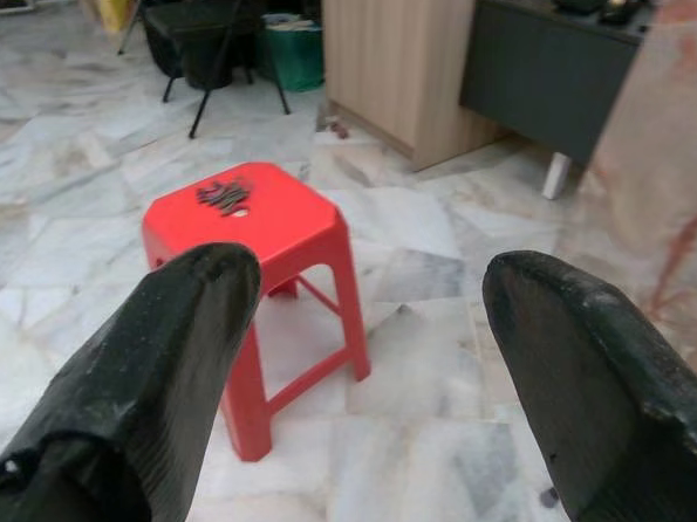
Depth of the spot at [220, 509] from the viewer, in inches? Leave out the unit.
32.7
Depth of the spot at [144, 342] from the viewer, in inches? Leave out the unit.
2.4
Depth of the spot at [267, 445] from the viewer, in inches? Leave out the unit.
35.0
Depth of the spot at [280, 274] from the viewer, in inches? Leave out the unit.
28.3
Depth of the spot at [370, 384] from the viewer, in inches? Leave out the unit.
40.1
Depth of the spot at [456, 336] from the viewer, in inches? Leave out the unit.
43.9
